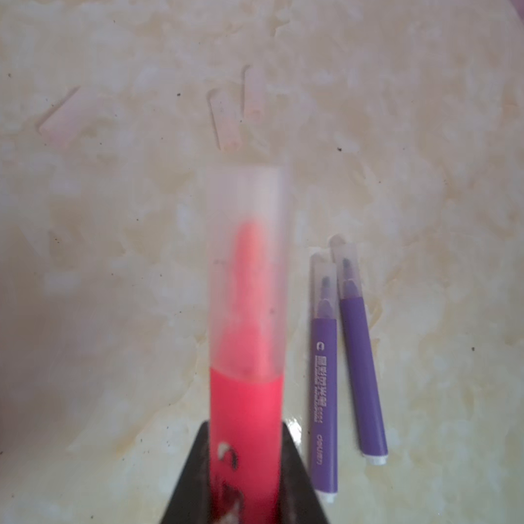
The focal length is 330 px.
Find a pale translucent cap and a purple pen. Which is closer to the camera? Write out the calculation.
Pale translucent cap: at (343, 249), depth ~ 24.4 cm
Purple pen: at (373, 443), depth ~ 20.6 cm
Depths: 20.6 < 24.4
Answer: purple pen
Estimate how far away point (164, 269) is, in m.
0.20
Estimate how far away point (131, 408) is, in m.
0.18
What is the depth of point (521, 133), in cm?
36.8
